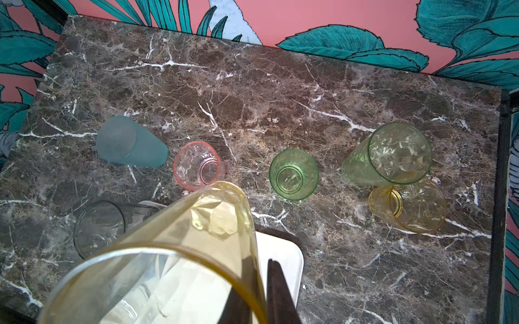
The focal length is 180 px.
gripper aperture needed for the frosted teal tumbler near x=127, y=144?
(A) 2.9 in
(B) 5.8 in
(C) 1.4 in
A
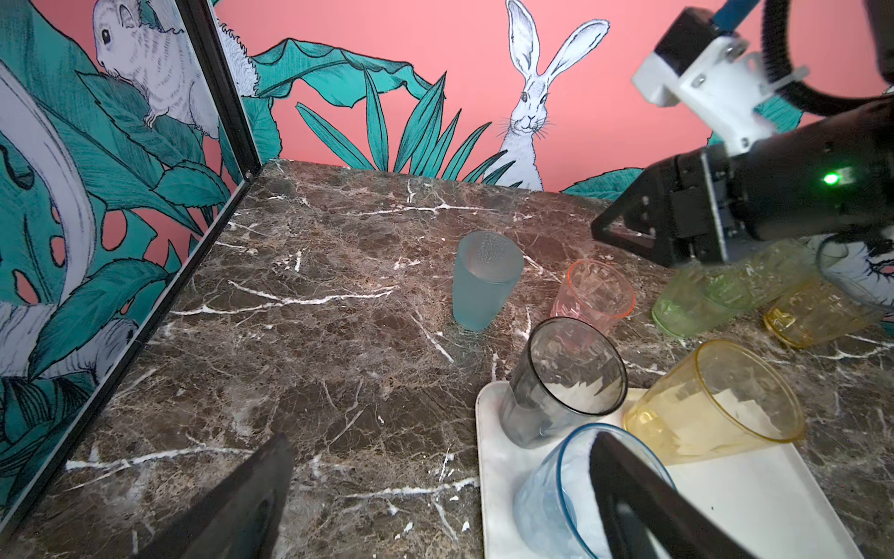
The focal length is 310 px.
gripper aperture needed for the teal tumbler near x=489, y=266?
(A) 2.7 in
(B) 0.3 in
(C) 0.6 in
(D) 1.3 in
A
